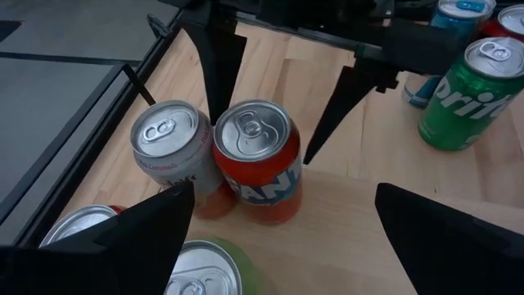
Prompt: Which way should the camera pan to bring the green can at (481, 84) to the middle of the frame: left or right?
Response: right

Prompt: Were the wrist camera rolled upside down about its lens axis, would the green can at (481, 84) show up to the left or right of the silver-topped can at (172, 130)?
Response: left

Prompt: Sweeping a ruler's edge top-to-bottom across the picture, which object does it meet first, the green can at (481, 84) or the silver-topped can at (172, 130)?
Response: the green can

Prompt: Seen from the wrist camera, if a straight sideways move brings the gripper against the silver-topped can at (172, 130), which side of the silver-topped can at (172, 130), left or right, gets touched?
Response: right

